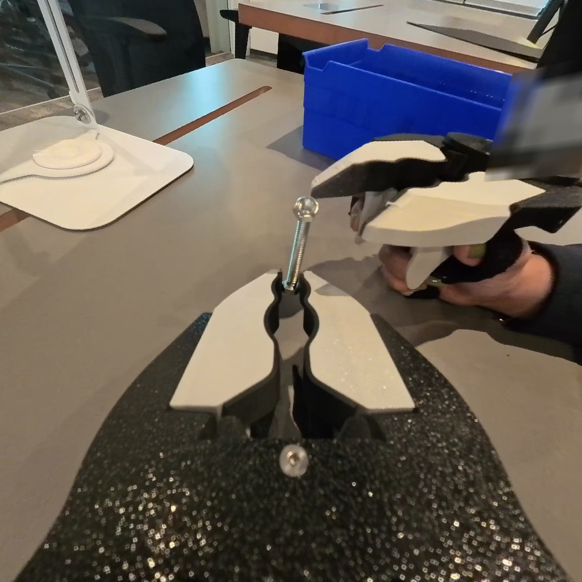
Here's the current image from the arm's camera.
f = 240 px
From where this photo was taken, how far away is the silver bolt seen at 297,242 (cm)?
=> 11.4 centimeters
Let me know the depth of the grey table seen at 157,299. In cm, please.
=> 18.6 centimeters
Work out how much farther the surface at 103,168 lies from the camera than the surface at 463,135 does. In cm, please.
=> 11.7 centimeters
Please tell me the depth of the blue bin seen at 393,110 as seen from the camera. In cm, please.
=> 27.4 centimeters
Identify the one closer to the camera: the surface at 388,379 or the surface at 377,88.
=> the surface at 388,379
